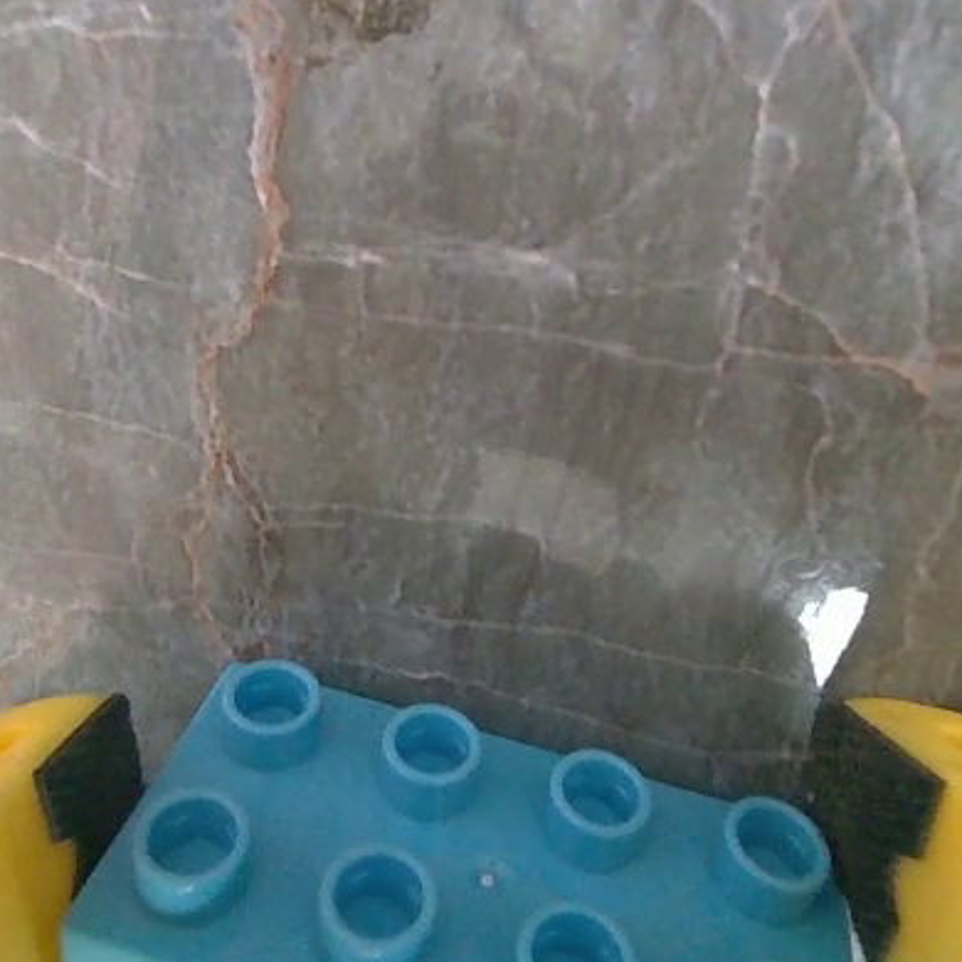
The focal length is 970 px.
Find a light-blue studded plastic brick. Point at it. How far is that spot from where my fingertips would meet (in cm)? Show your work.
Where the fingertips would meet: at (480, 737), depth ≈ 9.3 cm
Light-blue studded plastic brick: at (321, 827), depth ≈ 8.4 cm
Forward = object depth - fingertip depth = 8.4 - 9.3 = -0.9 cm
Right of the fingertips ≈ -1.4 cm
Down from the fingertips ≈ 0.4 cm
Straight-line distance = √(forward² + right² + down²) = √((-0.9)² + (-1.4)² + 0.4²) = 1.7 cm
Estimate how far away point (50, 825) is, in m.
0.07
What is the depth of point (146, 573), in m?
0.10
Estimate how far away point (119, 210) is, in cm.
8.3
